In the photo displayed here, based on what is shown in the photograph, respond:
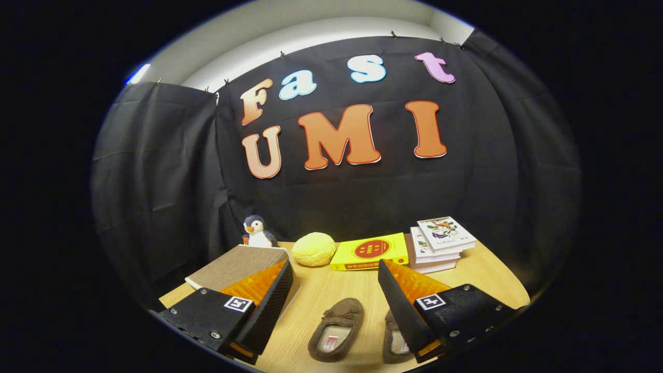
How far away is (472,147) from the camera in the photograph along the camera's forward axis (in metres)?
0.591

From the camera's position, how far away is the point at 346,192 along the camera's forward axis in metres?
0.802

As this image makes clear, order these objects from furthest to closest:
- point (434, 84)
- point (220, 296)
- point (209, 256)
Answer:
point (209, 256) → point (434, 84) → point (220, 296)

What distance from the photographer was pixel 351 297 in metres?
0.385

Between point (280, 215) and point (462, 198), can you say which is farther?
point (280, 215)

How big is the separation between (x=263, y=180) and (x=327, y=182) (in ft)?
1.324

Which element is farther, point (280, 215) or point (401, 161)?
point (280, 215)

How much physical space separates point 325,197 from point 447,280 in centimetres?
67.1

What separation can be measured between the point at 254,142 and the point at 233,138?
239 mm

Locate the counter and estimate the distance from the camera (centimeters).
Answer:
[336, 290], 42.6 centimeters

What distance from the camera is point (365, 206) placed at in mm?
791

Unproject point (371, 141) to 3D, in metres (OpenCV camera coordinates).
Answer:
(0.156, -0.262, 0.707)

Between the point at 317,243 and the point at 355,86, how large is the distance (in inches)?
32.01

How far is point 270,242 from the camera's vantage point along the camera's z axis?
27.48 inches

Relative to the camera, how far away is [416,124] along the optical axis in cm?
64.3

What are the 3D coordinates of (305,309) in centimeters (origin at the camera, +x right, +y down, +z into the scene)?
(-8.4, 35.9, 35.3)

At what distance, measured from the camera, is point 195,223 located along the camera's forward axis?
0.798 meters

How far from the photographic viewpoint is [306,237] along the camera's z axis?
585 millimetres

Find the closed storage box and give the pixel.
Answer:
(235, 265)
